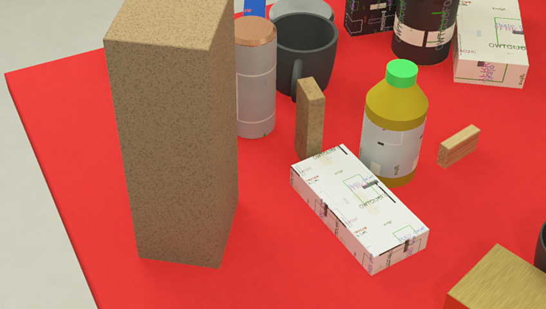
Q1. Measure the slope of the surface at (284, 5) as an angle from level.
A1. 0°

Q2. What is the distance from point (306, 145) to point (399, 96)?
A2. 0.116 m

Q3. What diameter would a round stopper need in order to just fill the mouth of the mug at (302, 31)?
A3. 0.075 m

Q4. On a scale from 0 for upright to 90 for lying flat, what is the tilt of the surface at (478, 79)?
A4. 0°

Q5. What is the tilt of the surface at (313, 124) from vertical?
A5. 0°

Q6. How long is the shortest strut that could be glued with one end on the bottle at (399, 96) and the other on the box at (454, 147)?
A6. 0.024 m

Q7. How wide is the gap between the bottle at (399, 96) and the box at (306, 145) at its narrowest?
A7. 0.041 m

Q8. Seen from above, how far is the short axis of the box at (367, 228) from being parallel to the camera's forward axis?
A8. 58°

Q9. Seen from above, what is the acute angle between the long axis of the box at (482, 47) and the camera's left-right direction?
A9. 82°

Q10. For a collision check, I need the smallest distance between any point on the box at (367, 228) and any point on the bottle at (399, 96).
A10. 0.007 m

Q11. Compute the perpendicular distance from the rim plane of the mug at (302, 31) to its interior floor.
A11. 0.069 m

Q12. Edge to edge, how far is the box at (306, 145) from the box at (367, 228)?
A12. 0.005 m

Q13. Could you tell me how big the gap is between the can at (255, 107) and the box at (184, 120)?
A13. 0.091 m

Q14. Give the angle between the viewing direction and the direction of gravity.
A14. 47°

